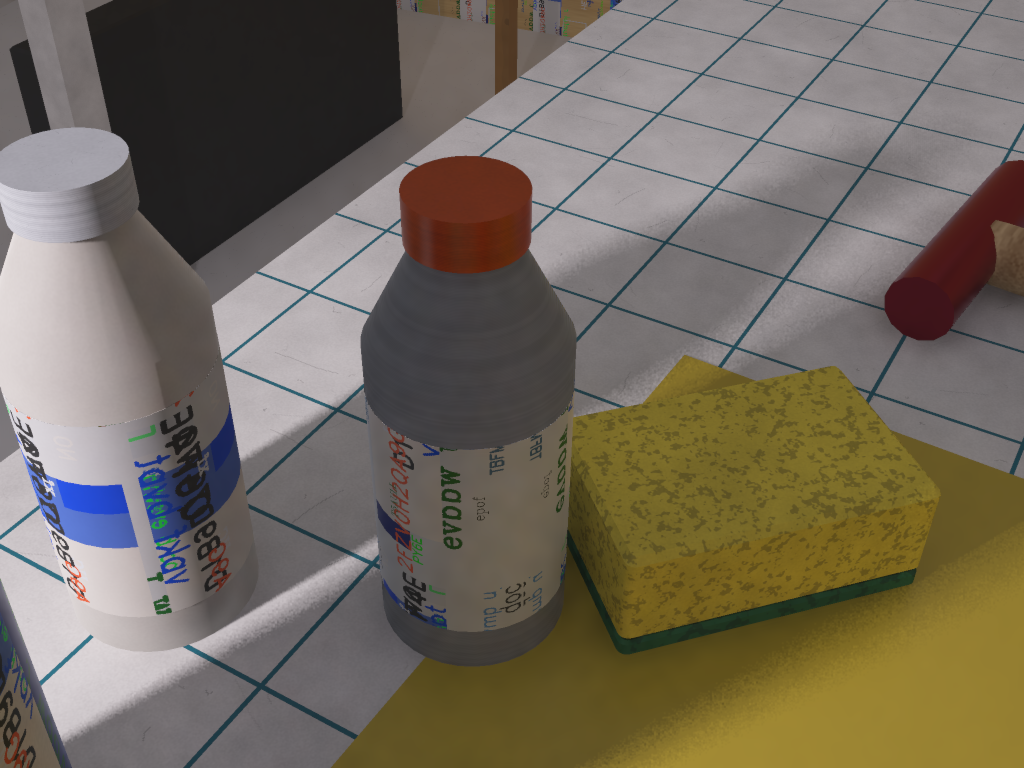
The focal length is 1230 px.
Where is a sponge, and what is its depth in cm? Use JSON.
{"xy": [741, 507], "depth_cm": 33.6}
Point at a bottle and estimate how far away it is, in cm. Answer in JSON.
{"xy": [119, 399], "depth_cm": 29.0}
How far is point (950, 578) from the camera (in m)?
0.368
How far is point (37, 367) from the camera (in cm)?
28.4
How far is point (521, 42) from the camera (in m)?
2.819
